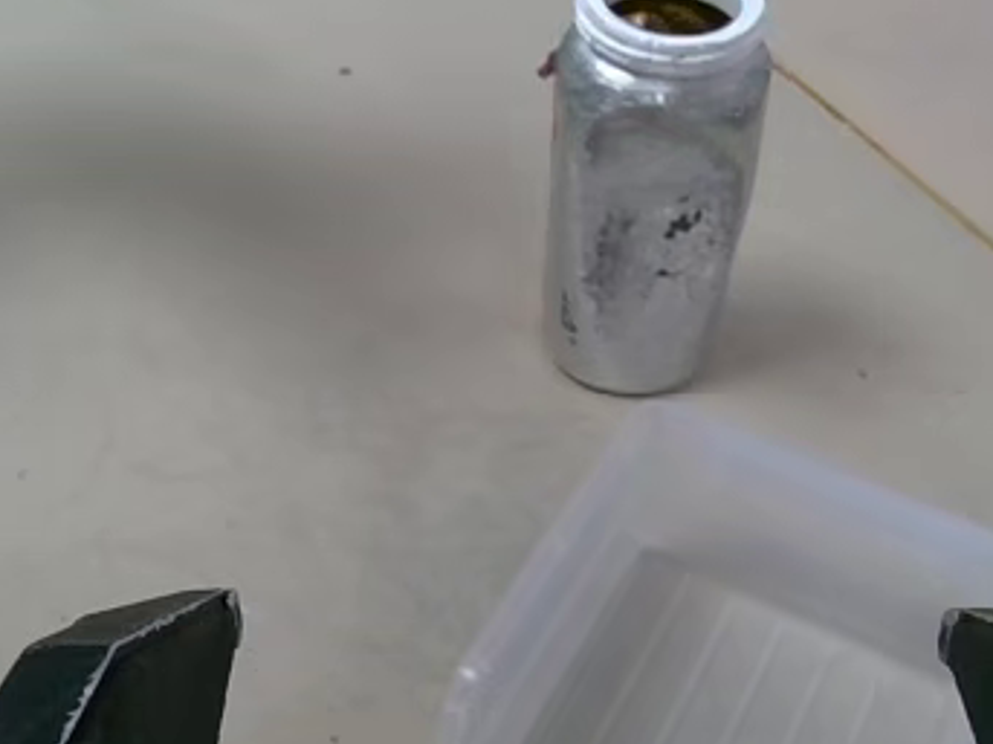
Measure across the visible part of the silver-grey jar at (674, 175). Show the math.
Real span ≈ 5.1 cm
Opposite edges: (551, 172), (753, 178)
Apparent span = √((753 - 551)² + (178 - 172)²) = 202 px
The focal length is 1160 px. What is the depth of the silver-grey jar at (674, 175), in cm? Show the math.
Depth = focal length × real span / apparent span = 1160 × 5.1 / 202 = 29.3 cm
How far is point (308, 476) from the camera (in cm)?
31.1
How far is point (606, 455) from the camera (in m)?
0.309
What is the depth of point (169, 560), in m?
0.292
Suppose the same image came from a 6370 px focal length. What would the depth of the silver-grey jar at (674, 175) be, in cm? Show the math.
Depth = focal length × real span / apparent span = 6370 × 5.1 / 202 = 160.8 cm
